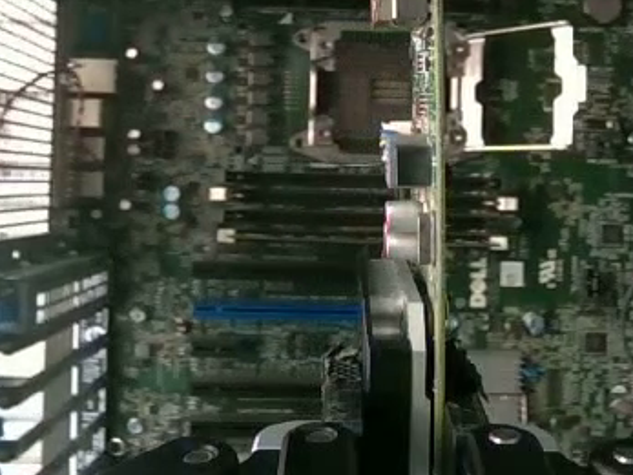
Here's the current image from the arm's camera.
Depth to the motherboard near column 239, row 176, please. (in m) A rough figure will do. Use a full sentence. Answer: From the lens, the motherboard near column 239, row 176 is about 0.38 metres away.
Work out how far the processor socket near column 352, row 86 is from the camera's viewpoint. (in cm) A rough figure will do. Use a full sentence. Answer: The processor socket near column 352, row 86 has a depth from the camera of 38 centimetres.
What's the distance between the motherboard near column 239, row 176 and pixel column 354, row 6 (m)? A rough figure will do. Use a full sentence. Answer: The Euclidean distance from the motherboard near column 239, row 176 to pixel column 354, row 6 measures 0.11 metres.
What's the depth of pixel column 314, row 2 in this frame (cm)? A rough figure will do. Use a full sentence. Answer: Relative to the camera, pixel column 314, row 2 sits at a depth of 37 centimetres.
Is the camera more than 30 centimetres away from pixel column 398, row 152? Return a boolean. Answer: false
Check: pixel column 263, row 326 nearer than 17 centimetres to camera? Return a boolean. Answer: false
